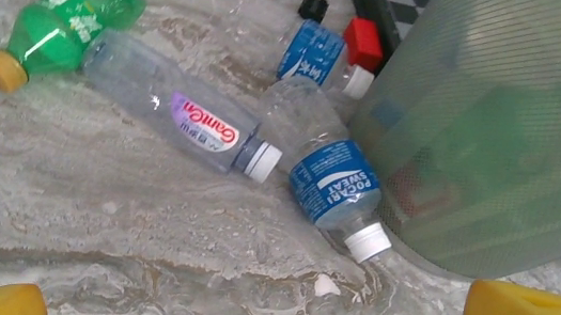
If the bottle at (55, 28) must end up exactly halfway across the photo, which way does it travel, left or right?
Right.

Could a small leftward step, from the camera's view, help line the gripper up with the bottle at (55, 28)?
Yes.

